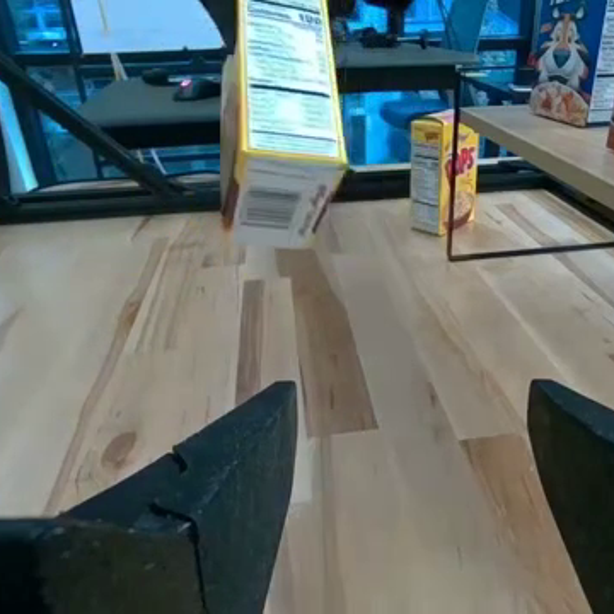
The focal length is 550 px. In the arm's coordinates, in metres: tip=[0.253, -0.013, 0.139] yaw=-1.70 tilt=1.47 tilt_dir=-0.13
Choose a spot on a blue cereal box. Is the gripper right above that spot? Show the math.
Blue cereal box: pixel (589, 50)
Spot straight below the gripper: below the picture
Error right in the picture ≈ 0.144 m
Error up in the picture ≈ 0.330 m
Picture right, in the arm's axes = (cos(yaw), sin(yaw)) = (cos(-1.70), sin(-1.70)) = (-0.129, -0.992)
Picture up, in the arm's axes = (-sin(yaw), cos(yaw)) = (0.992, -0.129)
Move = error right × picture right + error up × picture up = 0.144 × (-0.129, -0.992) + 0.330 × (0.992, -0.129) = (0.309, -0.185) m
New position = tip + move = (0.253, -0.013) + (0.309, -0.185) = (0.562, -0.198) m
Distance to move = √(0.309² + (-0.185)²) = 0.360 m
Lined up (within 0.02 m)? 0.360 ≥ 0.02, so no
